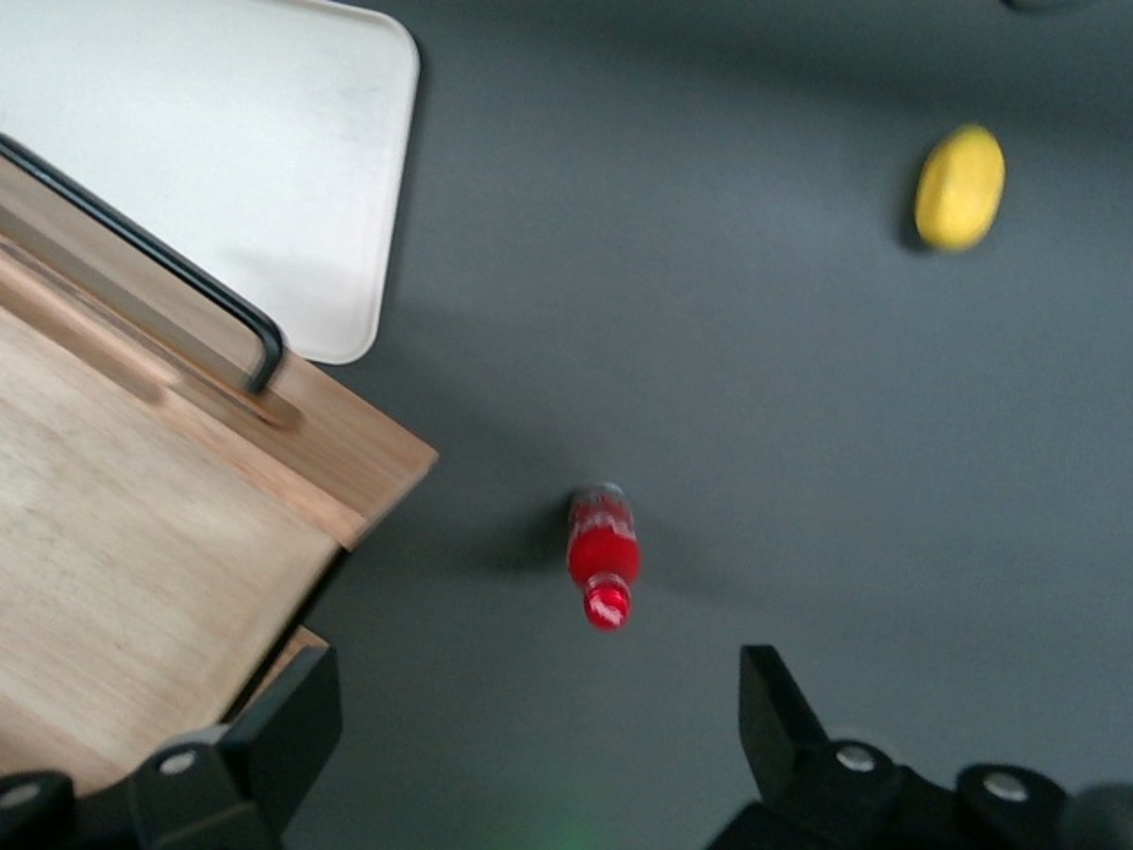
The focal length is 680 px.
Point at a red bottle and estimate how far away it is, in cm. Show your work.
Location: (602, 555)
Endpoints: (567, 558), (641, 558)
Span in pixels = 641 - 567 = 74 px
Real span ≈ 5.3 cm
Distance from the camera = focal length × real span / span in pixels = 680 × 5.3 / 74 = 48.7 cm
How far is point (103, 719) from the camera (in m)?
0.29
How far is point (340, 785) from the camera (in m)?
0.66
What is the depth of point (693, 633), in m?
0.63
